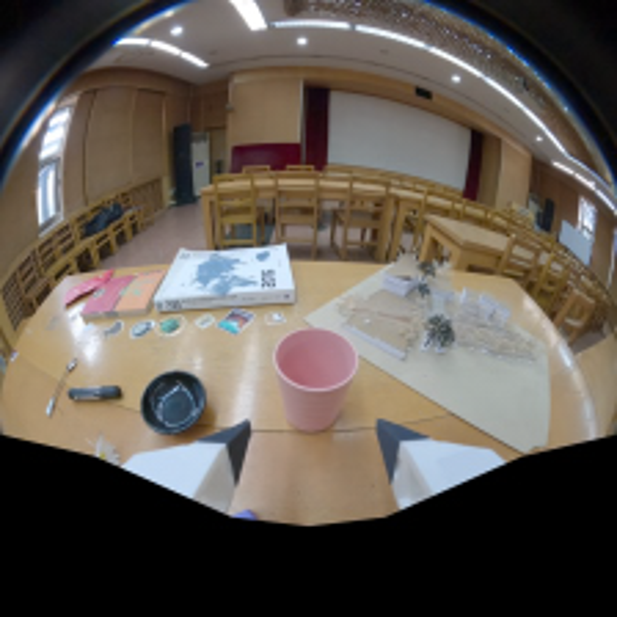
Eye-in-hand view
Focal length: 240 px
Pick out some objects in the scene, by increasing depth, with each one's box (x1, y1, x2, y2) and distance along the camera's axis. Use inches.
- black bowl: [140, 372, 207, 435]; 10.3 in
- pink cup: [273, 328, 358, 432]; 10.8 in
- small sticker: [129, 320, 157, 339]; 14.9 in
- small sticker: [157, 314, 185, 336]; 15.6 in
- small sticker: [196, 314, 215, 331]; 16.1 in
- small sticker: [218, 308, 253, 336]; 16.3 in
- small sticker: [264, 311, 286, 325]; 16.7 in
- pink orange notebook: [113, 270, 165, 317]; 17.6 in
- white book: [154, 245, 295, 311]; 18.5 in
- wooden chair: [215, 174, 264, 248]; 76.3 in
- wooden chair: [331, 179, 391, 259]; 83.7 in
- wooden chair: [275, 171, 320, 259]; 85.4 in
- white projector screen: [328, 91, 471, 190]; 185.0 in

